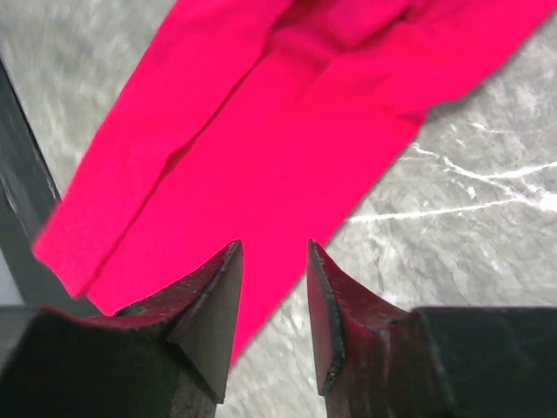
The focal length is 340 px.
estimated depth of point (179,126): 33.3 cm
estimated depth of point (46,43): 39.2 cm
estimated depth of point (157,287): 36.1 cm
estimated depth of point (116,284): 37.8 cm
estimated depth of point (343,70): 26.9 cm
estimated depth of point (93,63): 37.2 cm
